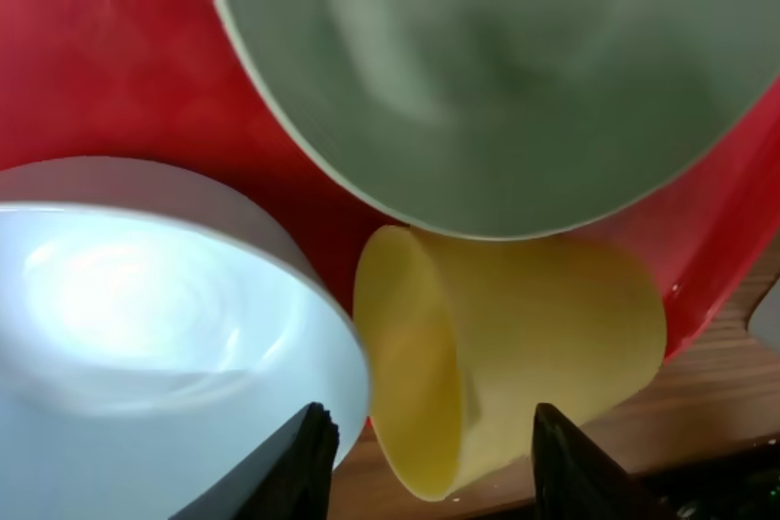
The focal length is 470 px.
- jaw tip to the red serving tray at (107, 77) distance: 11cm
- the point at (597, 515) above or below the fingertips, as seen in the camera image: below
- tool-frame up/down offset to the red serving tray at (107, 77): 6cm up
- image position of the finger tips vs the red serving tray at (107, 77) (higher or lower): lower
